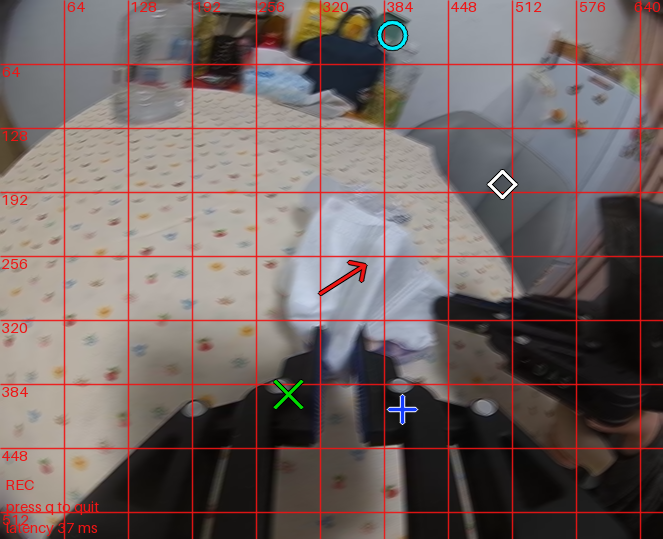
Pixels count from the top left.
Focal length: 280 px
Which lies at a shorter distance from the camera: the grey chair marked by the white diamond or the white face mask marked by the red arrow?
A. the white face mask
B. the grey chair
A

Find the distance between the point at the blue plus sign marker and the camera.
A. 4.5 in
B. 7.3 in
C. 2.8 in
C

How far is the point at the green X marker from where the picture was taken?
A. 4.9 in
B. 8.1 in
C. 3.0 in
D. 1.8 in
C

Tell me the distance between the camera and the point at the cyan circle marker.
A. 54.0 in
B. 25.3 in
B

